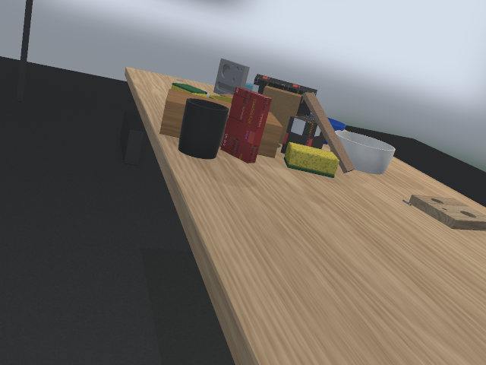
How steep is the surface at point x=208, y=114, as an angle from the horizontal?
~90°
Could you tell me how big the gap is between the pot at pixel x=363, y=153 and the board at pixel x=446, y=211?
~15.4 cm
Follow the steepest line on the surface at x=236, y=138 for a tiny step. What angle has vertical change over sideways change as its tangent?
~90°
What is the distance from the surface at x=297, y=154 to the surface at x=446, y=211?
~27.7 cm
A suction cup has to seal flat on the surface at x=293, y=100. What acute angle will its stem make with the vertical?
~90°
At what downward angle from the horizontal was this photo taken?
~18°
